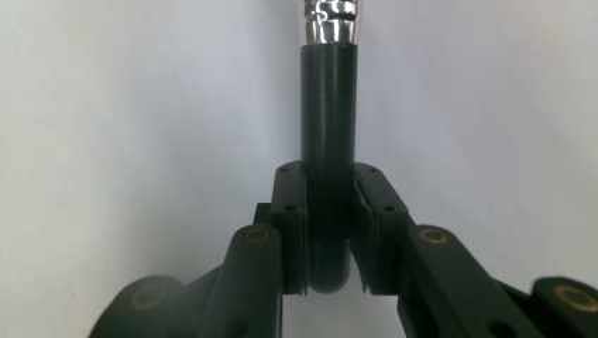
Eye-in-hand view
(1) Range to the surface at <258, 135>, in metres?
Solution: 0.133 m
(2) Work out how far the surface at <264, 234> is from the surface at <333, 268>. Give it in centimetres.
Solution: 3.2 cm
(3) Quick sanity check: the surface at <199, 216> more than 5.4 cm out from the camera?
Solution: Yes
